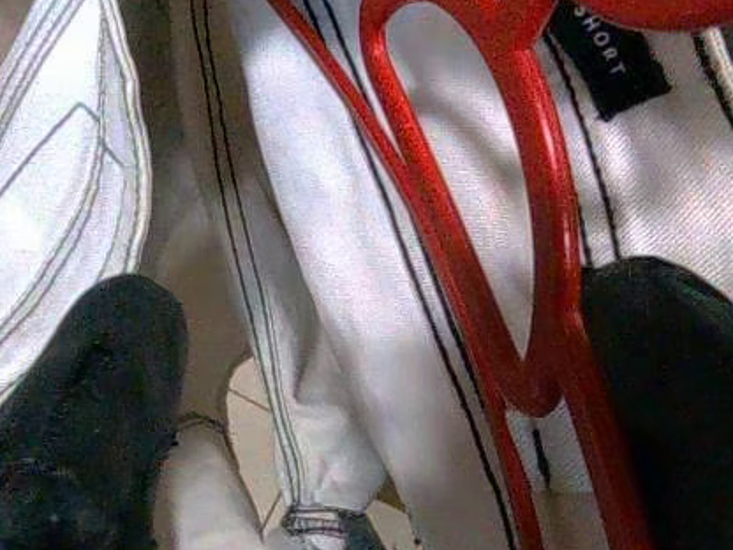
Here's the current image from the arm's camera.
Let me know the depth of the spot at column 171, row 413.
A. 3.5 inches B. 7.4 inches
A
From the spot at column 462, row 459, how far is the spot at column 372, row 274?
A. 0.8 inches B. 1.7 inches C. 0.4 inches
B
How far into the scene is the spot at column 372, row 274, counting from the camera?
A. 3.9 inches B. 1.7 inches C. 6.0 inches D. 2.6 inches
C
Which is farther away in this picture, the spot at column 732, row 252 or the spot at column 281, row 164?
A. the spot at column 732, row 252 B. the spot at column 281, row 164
B
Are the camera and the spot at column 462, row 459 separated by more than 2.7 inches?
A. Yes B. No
A
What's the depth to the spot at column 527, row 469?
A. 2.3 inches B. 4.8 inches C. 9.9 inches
B
